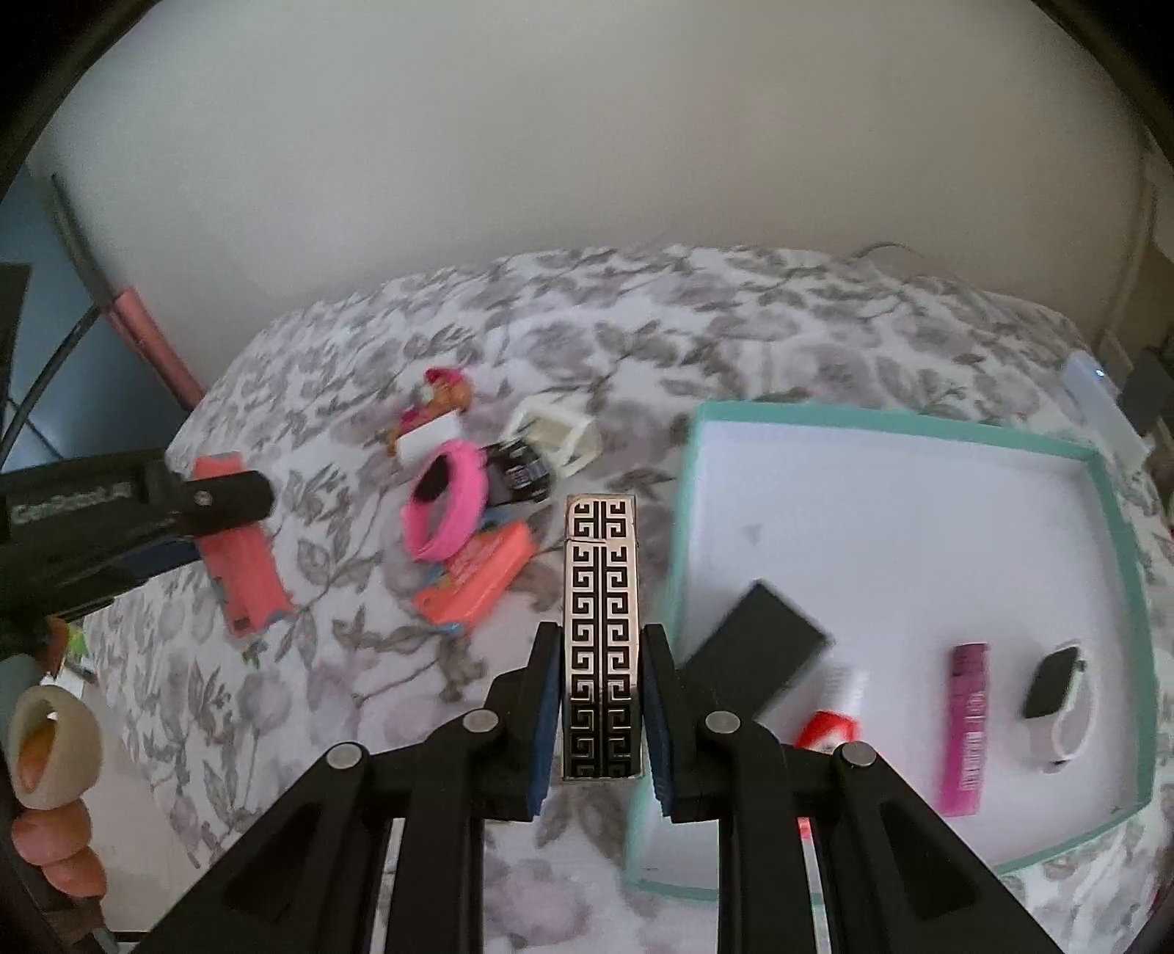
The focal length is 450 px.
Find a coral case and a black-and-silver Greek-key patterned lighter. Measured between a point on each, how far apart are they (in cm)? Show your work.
Coral case: at (476, 573), depth ≈ 22.1 cm
Black-and-silver Greek-key patterned lighter: at (599, 632), depth ≈ 11.4 cm
Gap in the image plane ≈ 6.1 cm
Depth gap = 22.1 - 11.4 = 10.7 cm
Distance = √(gap in the image plane² + depth gap²) = √(6.1² + 10.7²) = 12.3 cm
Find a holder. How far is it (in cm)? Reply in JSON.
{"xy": [238, 544], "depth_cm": 12.6}
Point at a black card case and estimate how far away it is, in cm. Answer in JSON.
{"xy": [763, 646], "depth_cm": 16.1}
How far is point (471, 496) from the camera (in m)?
0.21
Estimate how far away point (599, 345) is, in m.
0.33
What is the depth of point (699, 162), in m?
0.34
